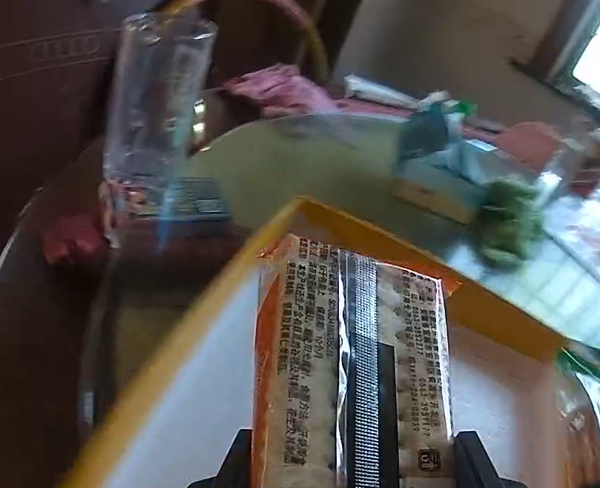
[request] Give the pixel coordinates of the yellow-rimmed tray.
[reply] (186, 340)
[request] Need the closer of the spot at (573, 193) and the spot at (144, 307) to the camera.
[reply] The spot at (144, 307).
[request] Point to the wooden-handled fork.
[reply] Not in the image.
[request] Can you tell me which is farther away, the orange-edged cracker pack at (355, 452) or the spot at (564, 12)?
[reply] The spot at (564, 12).
